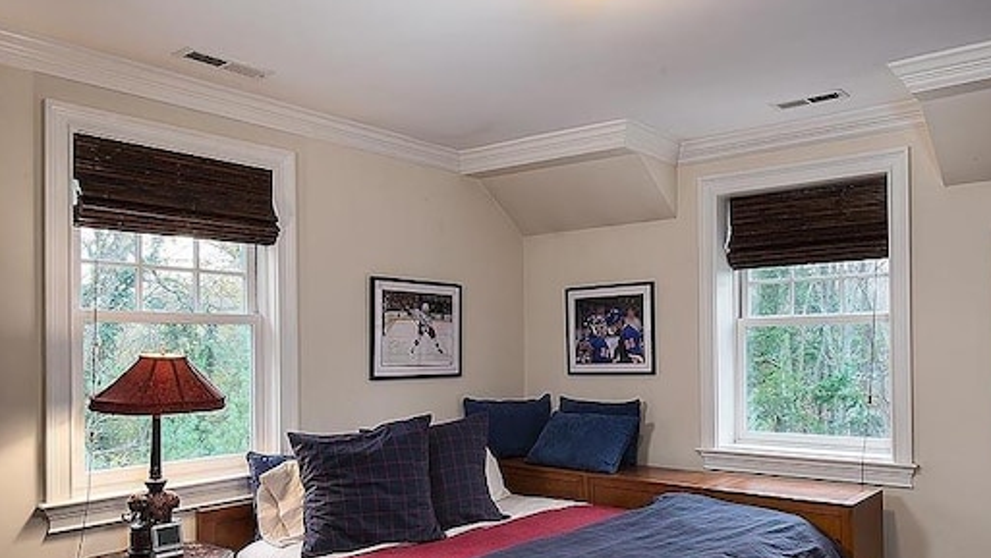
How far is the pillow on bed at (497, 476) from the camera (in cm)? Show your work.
Edges: (486, 448), (507, 497)
Actual size: about 28.6 cm
Size in the image = sqrt((507 - 486)^2 + (497 - 448)^2) = 53 px
Focal length: about 820 px
Depth = focal length * actual size / size in the image = 820 * 28.6 / 53 = 442.5 cm
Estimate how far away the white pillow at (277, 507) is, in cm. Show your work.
Edges: (284, 461), (284, 544)
Actual size: about 35.7 cm
Size in the image = 544 - 461 = 83 px
Depth = focal length * actual size / size in the image = 820 * 35.7 / 83 = 352.7 cm
